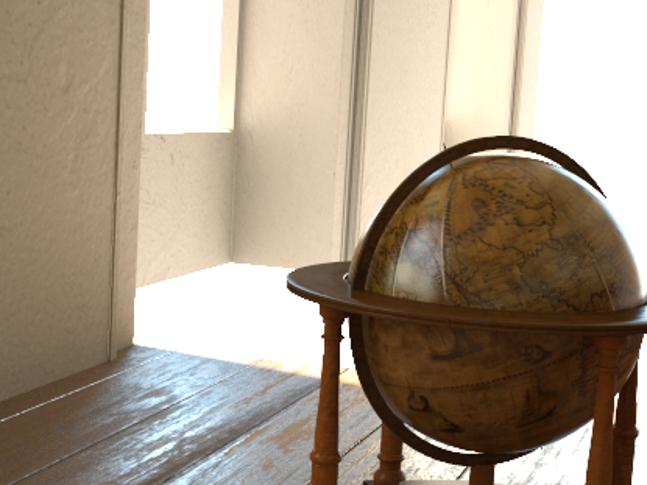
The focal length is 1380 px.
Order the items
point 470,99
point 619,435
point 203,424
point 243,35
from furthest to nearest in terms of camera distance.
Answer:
point 470,99, point 243,35, point 203,424, point 619,435

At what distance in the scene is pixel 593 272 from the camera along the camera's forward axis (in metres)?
3.82

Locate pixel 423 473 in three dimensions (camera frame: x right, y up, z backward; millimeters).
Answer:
(414, -956, -5699)

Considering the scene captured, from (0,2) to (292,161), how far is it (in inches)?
223

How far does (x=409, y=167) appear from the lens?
539 inches

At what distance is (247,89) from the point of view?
38.8 feet

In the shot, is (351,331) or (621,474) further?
(621,474)

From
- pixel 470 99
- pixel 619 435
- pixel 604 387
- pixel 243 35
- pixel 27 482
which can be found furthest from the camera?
pixel 470 99

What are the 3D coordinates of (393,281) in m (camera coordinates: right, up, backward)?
(0.20, -0.11, -3.89)

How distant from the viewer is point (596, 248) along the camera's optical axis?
3.85 m

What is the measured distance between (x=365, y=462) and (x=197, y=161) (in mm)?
5656

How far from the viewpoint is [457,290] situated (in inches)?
149

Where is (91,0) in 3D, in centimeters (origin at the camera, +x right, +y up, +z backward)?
(-117, 122, -705)

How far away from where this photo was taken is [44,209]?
6769mm

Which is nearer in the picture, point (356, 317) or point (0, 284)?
point (356, 317)

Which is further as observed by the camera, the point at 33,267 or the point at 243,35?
the point at 243,35

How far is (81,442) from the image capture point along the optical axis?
587 centimetres

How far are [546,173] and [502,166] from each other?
128 millimetres

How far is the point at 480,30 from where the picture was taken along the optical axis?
62.5ft

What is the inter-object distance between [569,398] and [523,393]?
0.15 metres

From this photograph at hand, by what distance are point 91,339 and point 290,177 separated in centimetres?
463

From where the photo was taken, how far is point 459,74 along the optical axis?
63.0ft

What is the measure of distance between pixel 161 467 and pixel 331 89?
645 centimetres
